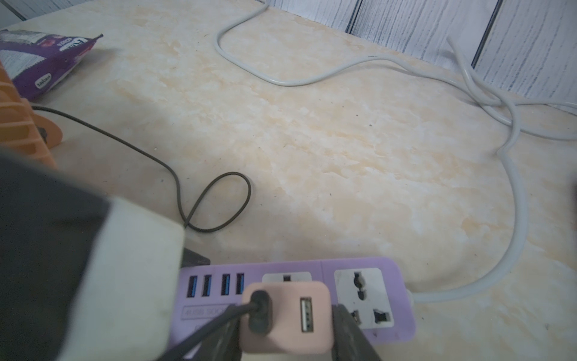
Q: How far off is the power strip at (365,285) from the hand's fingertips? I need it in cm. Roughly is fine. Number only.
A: 6
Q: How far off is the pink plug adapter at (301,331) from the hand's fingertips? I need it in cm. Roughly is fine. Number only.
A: 2
